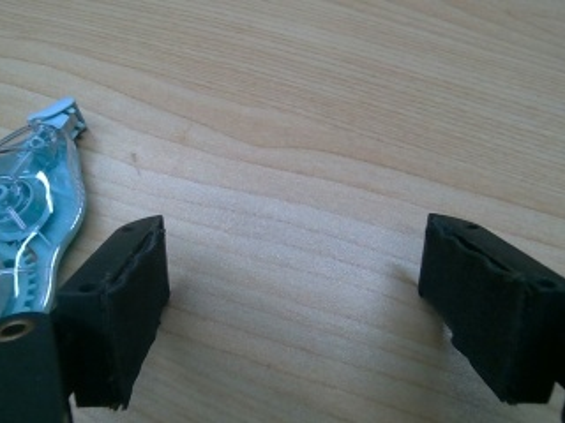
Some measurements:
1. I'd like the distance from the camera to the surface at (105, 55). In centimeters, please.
roughly 15.1 cm
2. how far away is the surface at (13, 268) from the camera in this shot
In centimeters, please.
roughly 9.2 cm
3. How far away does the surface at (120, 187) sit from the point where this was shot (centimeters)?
roughly 12.0 cm
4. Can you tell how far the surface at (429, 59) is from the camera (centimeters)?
roughly 15.8 cm
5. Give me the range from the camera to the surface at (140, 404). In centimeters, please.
roughly 9.0 cm
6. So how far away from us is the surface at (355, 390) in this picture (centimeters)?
roughly 9.6 cm
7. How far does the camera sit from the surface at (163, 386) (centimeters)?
roughly 9.3 cm
